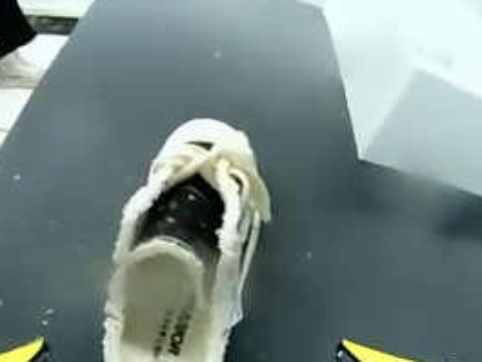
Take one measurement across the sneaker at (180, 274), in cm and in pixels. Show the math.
Real size ≈ 7.9 cm
Endpoints: (114, 256), (240, 292)
Size in pixels = sqrt((240 - 114)^2 + (292 - 256)^2) = 131 px
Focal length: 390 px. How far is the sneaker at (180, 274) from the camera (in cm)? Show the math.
Distance from the camera = focal length * real size / size in pixels = 390 * 7.9 / 131 = 23.5 cm
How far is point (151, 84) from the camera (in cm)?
42.9
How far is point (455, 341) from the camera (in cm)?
31.1
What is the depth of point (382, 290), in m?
0.332
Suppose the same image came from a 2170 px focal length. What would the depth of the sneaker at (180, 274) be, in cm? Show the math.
Distance from the camera = focal length * real size / size in pixels = 2170 * 7.9 / 131 = 130.9 cm
